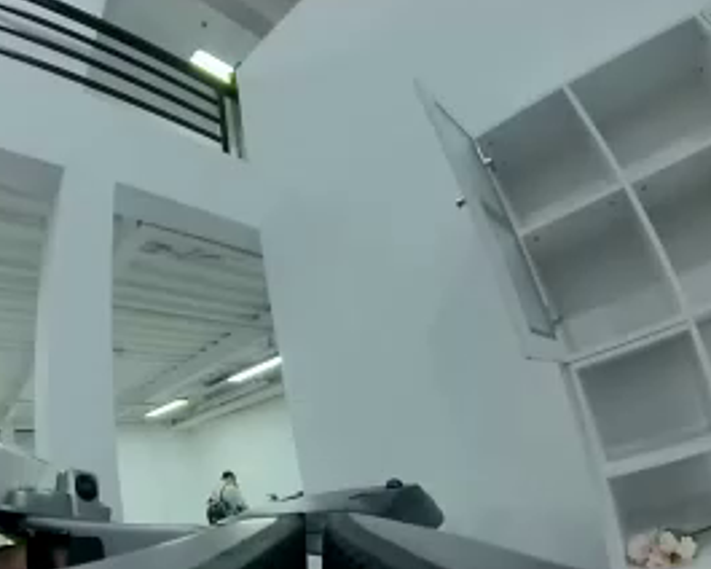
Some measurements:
What's the range from the camera to the tilted panel at 489,213? (in centimeters) ~83.5 centimeters.
What's the range from the camera to the spot at 508,395? (in centimeters) ~119.5 centimeters.
Is the spot at 390,114 nearer than 200 centimeters to the camera or not? Yes.
How much distance lies between the tilted panel at 489,213 and the spot at 465,267, point to point? (in centimeters) ~53.9 centimeters.
Any idea how far the spot at 12,84 is from the spot at 508,395? (in centimeters) ~218.0 centimeters.
What depth does the camera see the spot at 548,95 at? (in centimeters) ~98.8 centimeters.
